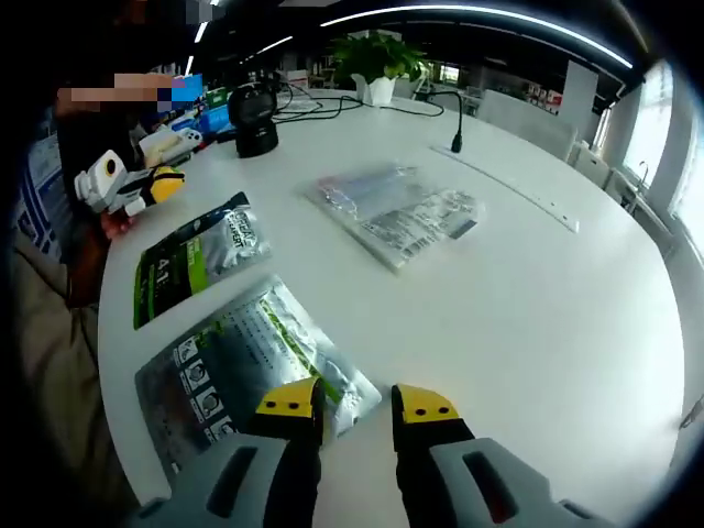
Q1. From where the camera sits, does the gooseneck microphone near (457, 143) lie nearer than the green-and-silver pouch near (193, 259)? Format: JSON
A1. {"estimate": false}

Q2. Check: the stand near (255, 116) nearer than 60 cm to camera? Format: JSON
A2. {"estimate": true}

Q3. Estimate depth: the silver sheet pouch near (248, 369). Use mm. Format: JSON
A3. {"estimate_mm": 120}

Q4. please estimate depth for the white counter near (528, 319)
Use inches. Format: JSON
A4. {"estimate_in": 5.8}

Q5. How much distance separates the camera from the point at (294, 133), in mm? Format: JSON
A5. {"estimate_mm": 425}

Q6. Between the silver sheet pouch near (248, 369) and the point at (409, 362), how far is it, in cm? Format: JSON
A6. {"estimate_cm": 9.8}

